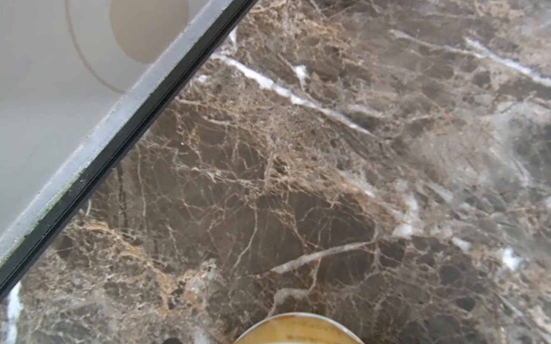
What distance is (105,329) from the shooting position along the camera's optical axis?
12.5 cm

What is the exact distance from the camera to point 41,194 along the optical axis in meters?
0.20

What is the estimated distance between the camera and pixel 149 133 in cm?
15.3

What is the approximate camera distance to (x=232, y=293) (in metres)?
0.12

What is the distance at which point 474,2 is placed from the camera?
6.06 inches

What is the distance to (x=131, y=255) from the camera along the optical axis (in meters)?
0.13

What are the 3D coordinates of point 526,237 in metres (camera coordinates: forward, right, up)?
(0.114, 0.108, -0.026)

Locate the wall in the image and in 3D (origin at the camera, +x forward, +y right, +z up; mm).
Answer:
(1,116), at (160, -141, 26)

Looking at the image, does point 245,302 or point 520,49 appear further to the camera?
point 520,49

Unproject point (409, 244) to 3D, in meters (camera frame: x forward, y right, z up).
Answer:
(0.119, 0.059, -0.030)

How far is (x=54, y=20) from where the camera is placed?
0.519ft

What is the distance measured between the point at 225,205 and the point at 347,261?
0.06m

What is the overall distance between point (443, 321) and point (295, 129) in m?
0.10

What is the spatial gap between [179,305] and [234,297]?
2.5cm

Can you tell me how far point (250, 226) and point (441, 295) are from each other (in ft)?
0.28

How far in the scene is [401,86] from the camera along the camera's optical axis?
144 mm

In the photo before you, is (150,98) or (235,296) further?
(150,98)

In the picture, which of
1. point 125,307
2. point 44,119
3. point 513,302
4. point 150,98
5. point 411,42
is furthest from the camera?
point 150,98
